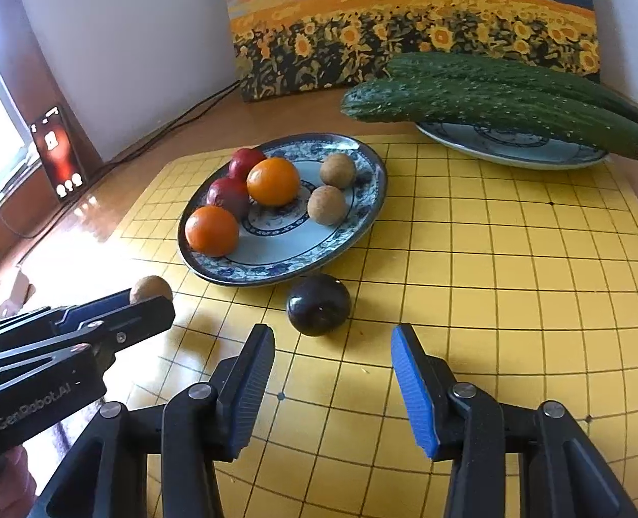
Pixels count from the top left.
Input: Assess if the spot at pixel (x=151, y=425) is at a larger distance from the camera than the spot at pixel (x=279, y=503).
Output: No.
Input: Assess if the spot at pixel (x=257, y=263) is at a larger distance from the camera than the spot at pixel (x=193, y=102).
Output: No.
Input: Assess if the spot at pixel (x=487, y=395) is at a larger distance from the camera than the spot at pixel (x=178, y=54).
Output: No.
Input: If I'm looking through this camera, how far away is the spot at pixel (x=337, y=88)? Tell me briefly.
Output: Approximately 35.6 cm.
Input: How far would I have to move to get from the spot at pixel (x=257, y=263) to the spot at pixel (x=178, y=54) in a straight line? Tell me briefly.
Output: About 44.4 cm.
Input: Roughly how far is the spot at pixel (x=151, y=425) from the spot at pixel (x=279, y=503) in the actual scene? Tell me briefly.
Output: Close to 7.2 cm.
